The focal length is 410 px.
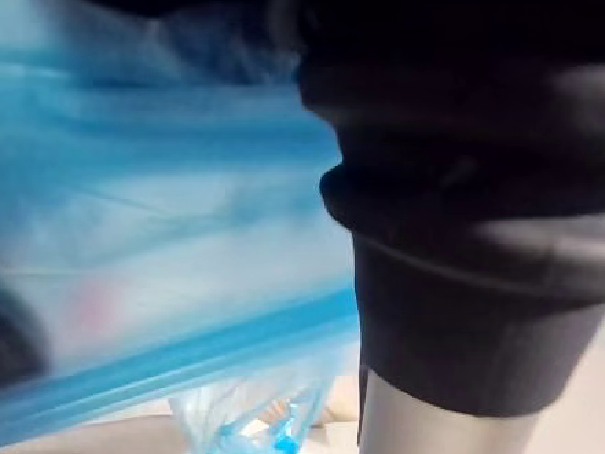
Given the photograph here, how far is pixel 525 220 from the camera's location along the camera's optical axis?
0.065 m

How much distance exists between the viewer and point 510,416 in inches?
3.12

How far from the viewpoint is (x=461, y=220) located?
0.067 m

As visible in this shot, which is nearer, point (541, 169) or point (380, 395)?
point (541, 169)

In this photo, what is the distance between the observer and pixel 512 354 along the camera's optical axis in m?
0.073

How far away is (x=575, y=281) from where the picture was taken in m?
0.065

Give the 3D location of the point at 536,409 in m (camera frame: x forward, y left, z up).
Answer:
(0.081, -0.049, -0.038)

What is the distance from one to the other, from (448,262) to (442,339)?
17mm

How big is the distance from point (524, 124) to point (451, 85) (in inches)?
0.49

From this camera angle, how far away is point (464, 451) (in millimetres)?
83

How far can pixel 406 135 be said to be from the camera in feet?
0.239

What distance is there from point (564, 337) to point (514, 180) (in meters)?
0.033

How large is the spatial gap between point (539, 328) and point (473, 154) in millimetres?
33

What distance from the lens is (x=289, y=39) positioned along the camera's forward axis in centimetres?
9.1

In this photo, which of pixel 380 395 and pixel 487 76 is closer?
pixel 487 76

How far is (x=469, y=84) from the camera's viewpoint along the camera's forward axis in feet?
0.212

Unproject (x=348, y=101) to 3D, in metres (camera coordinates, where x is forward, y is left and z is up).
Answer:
(0.076, -0.008, 0.022)

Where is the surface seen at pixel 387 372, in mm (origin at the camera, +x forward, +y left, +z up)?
(88, -19, -32)

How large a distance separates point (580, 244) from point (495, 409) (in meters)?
0.038
